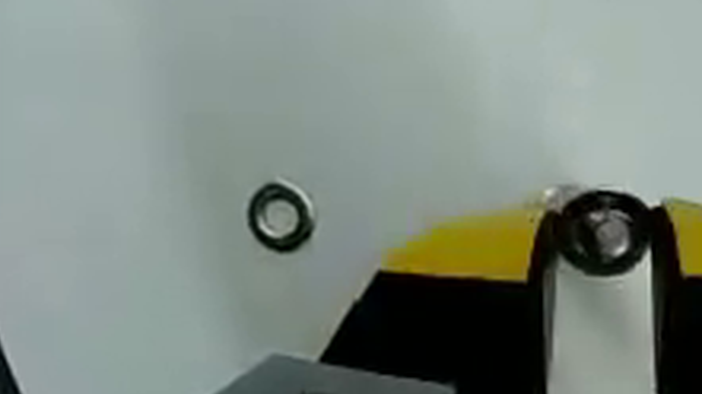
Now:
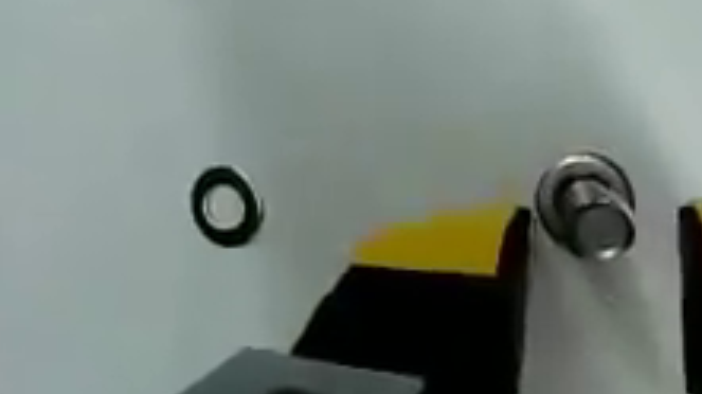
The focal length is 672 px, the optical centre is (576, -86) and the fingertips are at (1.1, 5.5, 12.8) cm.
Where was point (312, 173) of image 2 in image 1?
[356, 186]
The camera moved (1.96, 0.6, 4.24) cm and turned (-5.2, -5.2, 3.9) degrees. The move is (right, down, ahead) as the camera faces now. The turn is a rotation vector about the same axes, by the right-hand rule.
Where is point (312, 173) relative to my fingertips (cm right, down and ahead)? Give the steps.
Same point in image 1: (356, 186)
Lens distortion: noticeable, but triangulation still works here
Corrected for the turn = (356, 186) rotated by (5.2, 5.2, -3.9) degrees = (443, 123)
Disparity in x = 443 − 312 = 131 px
Pixels from centre = 443 − 576 = -133 px
Depth = (focal length × move right − pixels from centre × move ahead) / disparity = (672 × 1.96 − (-133) × 4.24) / 131 = (1317.12 − (-563.92)) / 131 = 1881.04 / 131 = 14.4 cm
Right of the camera ≈ -6.4 cm
Down from the camera ≈ 6.3 cm
From the fingertips = (right, down, depth) − fingertips = (-6.4, 6.3, 14.4) − (1.1, 5.5, 12.8) = (-7.5, 0.8, 1.6) cm
Is that point where the fingertips would close? no
